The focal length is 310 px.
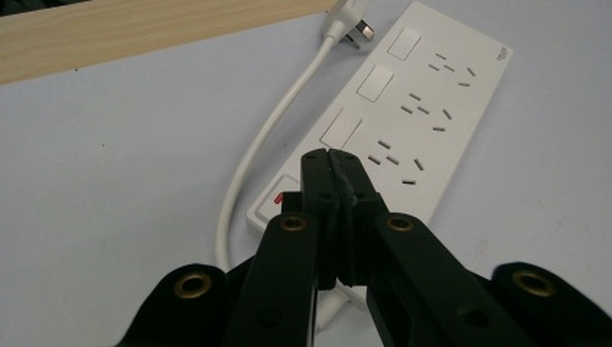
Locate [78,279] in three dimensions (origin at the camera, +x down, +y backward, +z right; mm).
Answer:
(57, -167, -122)

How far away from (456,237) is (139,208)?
19.2 cm

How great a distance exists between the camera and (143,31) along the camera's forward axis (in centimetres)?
26.2

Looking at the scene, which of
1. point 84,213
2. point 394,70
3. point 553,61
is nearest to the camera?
point 84,213

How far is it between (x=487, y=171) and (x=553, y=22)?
0.18 metres

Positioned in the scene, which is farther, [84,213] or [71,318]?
[84,213]

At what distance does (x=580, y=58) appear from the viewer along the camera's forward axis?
0.26 metres

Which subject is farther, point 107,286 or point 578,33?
point 578,33

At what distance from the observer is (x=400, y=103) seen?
0.20 meters

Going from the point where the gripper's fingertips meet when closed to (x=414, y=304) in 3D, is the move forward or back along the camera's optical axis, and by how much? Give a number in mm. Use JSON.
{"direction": "back", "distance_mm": 56}

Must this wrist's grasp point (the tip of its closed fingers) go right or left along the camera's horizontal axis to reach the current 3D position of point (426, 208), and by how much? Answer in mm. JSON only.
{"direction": "right", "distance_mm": 57}

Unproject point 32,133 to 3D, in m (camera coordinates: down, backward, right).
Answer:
(-0.026, -0.200, -0.176)

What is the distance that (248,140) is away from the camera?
0.21m

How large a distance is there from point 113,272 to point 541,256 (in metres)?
0.25

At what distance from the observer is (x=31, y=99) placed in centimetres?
21.0

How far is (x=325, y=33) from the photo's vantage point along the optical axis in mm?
227

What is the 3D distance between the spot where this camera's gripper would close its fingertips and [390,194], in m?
0.07

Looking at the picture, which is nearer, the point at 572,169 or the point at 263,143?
the point at 263,143

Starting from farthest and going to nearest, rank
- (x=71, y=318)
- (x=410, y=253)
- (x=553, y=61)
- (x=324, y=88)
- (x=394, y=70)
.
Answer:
1. (x=553, y=61)
2. (x=324, y=88)
3. (x=394, y=70)
4. (x=71, y=318)
5. (x=410, y=253)

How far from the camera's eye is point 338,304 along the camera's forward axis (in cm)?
16.1

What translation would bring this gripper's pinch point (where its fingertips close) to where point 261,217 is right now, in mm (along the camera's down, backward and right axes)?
(15, -49, -33)

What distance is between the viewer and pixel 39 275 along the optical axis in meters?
0.17

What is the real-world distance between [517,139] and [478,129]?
2.9 cm

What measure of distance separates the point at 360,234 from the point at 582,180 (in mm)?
222

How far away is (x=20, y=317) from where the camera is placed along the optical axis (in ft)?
0.52

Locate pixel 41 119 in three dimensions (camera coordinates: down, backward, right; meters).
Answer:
(-0.036, -0.204, -0.174)

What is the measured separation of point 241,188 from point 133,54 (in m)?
0.16
